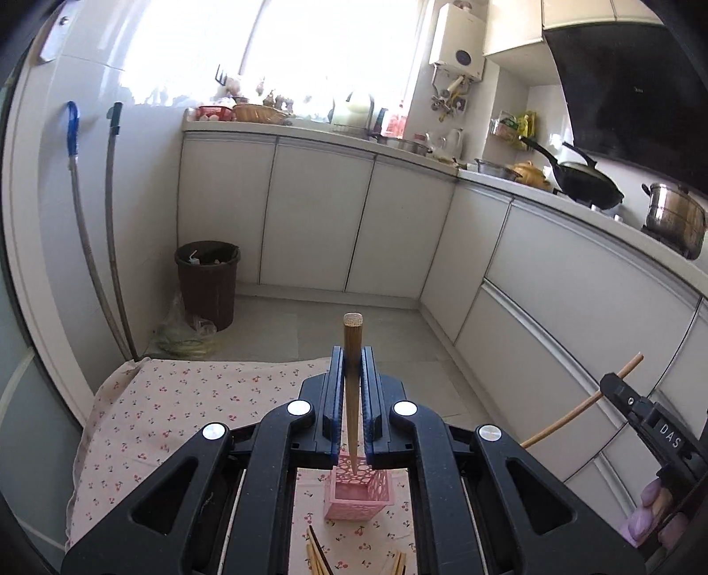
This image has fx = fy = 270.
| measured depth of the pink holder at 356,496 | 0.32 metres |
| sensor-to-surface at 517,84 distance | 1.10 metres |
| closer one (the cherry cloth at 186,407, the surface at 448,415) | the cherry cloth at 186,407 |
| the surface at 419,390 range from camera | 0.94 metres |
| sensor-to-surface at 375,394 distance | 0.09 metres |
